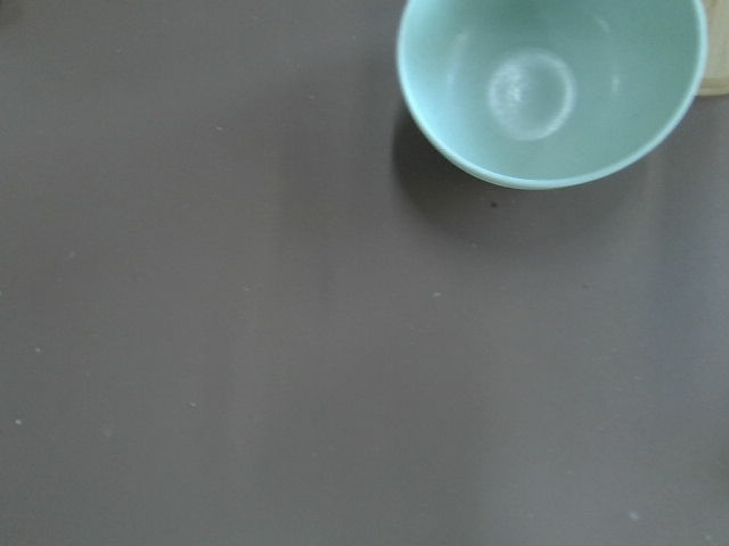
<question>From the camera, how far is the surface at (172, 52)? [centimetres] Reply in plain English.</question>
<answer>The surface at (172, 52) sits 33.0 centimetres from the camera.</answer>
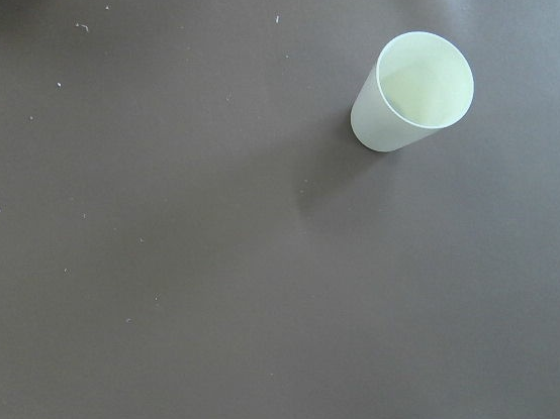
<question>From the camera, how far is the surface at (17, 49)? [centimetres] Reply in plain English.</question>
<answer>The surface at (17, 49) sits 37.4 centimetres from the camera.</answer>
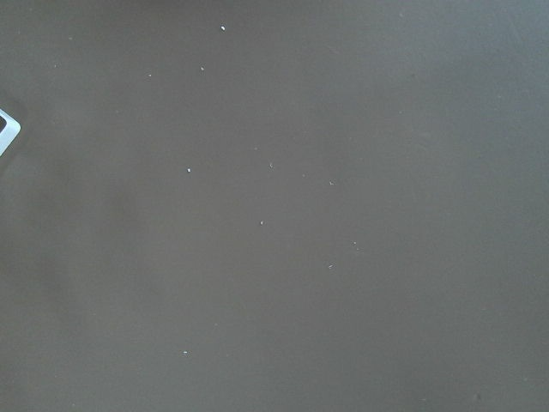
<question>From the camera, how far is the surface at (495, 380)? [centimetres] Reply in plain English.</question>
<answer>The surface at (495, 380) sits 29.0 centimetres from the camera.</answer>
